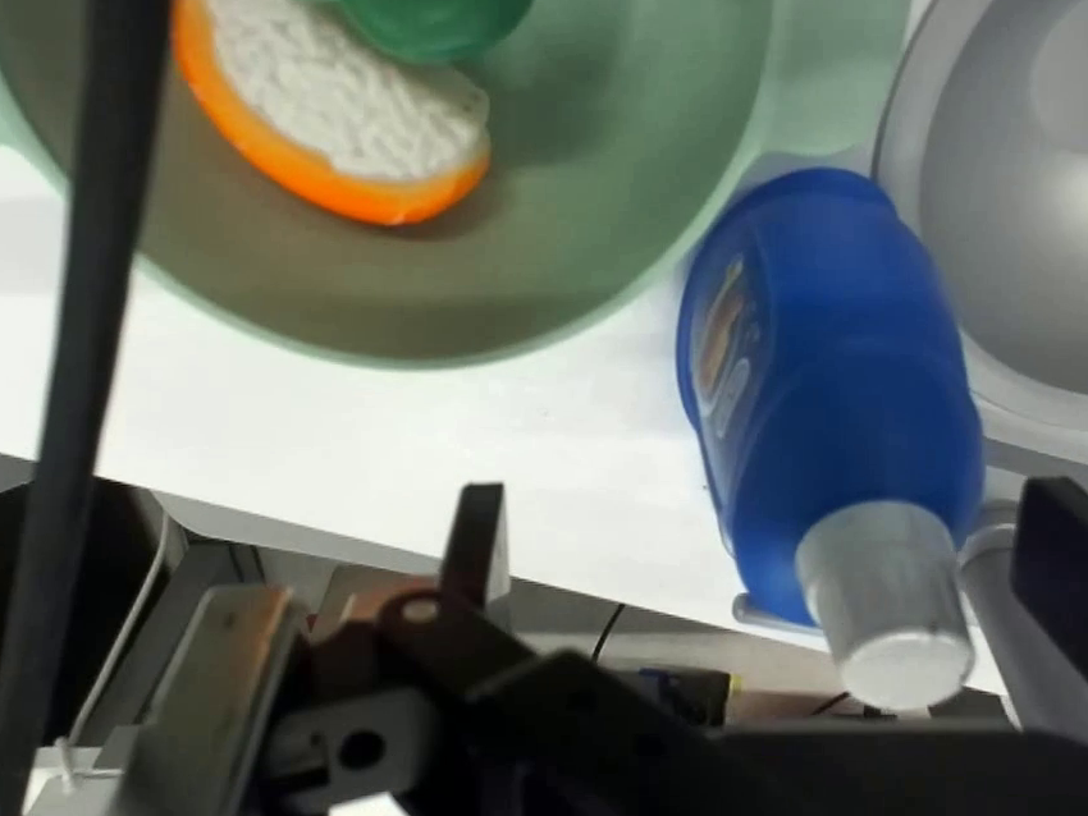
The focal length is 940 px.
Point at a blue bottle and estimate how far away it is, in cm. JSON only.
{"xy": [822, 375], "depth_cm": 17.6}
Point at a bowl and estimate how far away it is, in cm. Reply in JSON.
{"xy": [685, 64], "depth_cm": 16.5}
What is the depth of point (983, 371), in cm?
24.6
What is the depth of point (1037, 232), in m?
0.24
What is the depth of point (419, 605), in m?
0.12
